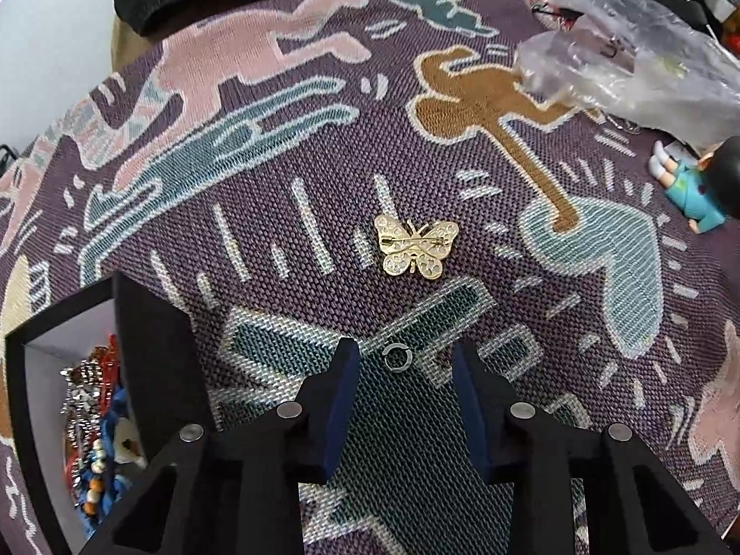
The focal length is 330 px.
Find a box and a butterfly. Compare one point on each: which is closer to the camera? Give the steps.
Box: pixel (161, 374), depth ≈ 9.4 cm
Butterfly: pixel (407, 249), depth ≈ 16.2 cm
Depths: 9.4 < 16.2
Closer to the camera: box
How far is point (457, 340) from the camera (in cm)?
14.8
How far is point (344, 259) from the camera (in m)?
0.16
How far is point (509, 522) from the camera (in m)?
0.11
